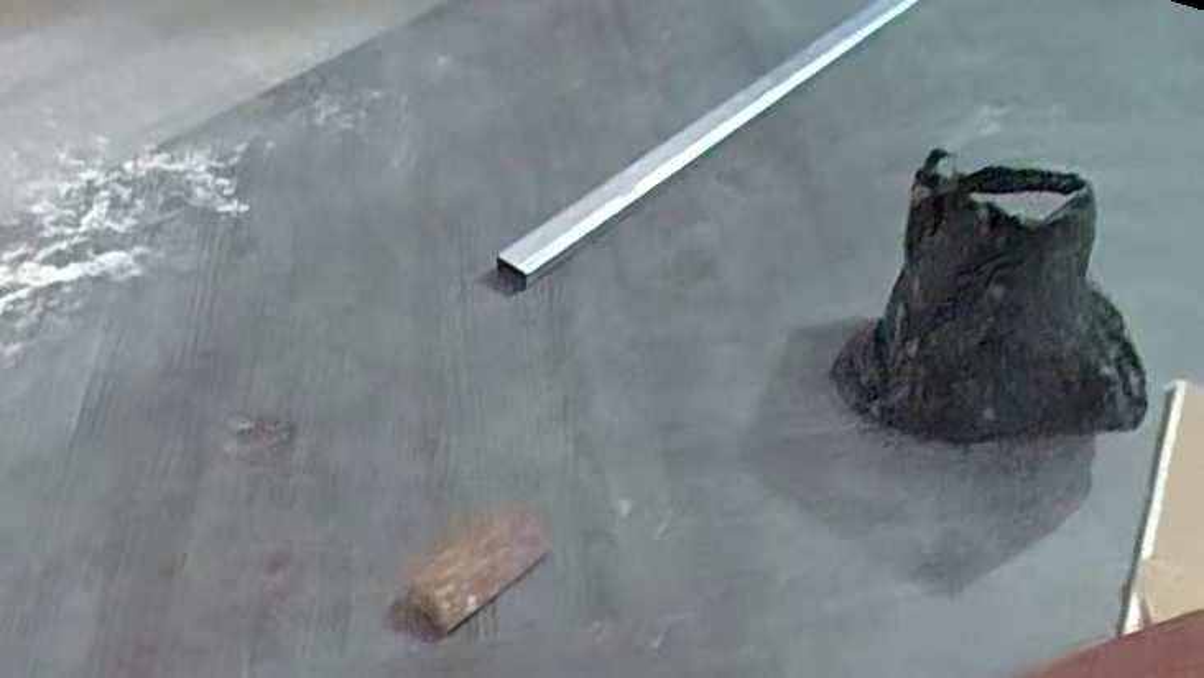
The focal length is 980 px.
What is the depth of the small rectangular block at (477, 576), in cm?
69.9
